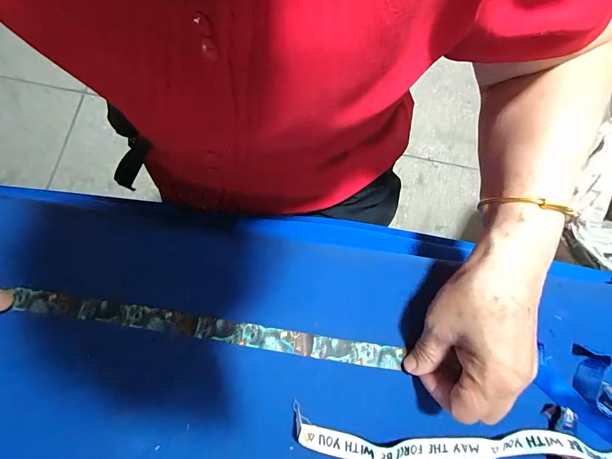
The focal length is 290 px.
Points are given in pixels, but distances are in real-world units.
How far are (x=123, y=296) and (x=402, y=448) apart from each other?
11.38 inches

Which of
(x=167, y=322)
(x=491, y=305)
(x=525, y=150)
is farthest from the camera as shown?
(x=167, y=322)

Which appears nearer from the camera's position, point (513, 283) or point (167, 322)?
point (513, 283)

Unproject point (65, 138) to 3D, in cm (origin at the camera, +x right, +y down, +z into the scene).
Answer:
(-89.2, -33.5, 107.4)

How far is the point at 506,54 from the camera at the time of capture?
0.855 ft

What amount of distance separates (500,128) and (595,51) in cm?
8.7

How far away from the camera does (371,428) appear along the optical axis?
25.9 cm

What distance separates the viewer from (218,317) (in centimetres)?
27.3

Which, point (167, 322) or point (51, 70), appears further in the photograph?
point (51, 70)

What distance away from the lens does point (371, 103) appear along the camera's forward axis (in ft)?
0.699

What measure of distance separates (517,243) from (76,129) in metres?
1.392

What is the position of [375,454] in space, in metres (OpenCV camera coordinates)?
(0.059, 0.191, 0.246)

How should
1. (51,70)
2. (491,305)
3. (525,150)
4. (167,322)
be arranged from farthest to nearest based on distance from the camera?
1. (51,70)
2. (167,322)
3. (525,150)
4. (491,305)

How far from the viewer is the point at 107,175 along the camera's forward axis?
3.537 feet

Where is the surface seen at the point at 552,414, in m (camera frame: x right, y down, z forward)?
(0.221, 0.167, 0.264)

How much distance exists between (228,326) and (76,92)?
1.291 metres

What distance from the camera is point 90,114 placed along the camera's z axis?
3.596 ft

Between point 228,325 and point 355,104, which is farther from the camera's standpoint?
point 228,325

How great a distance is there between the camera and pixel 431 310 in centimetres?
23.8

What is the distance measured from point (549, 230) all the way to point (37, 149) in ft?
5.347

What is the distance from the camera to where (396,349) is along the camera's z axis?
0.273 meters

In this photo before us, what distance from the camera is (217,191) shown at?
13.51 inches

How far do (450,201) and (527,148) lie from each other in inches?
36.58
